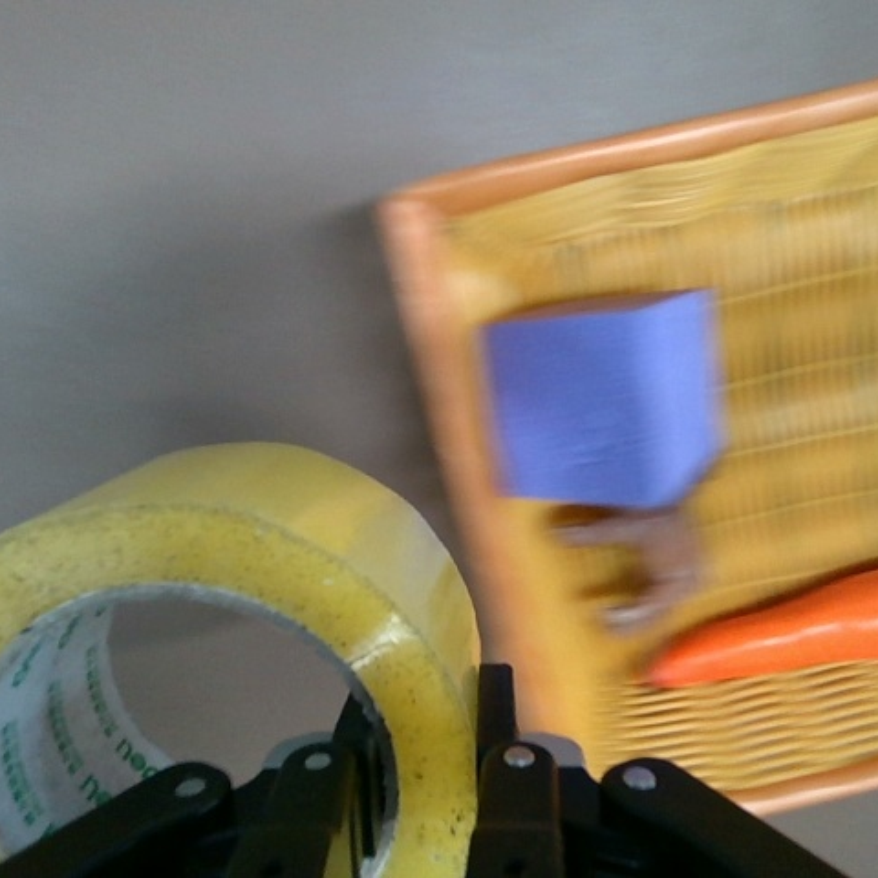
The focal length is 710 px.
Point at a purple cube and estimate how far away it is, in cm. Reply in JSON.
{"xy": [606, 396], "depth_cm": 22.0}
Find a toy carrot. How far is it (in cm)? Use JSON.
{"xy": [827, 622], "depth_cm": 32.7}
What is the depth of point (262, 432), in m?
0.298
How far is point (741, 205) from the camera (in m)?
0.278
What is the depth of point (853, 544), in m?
0.341
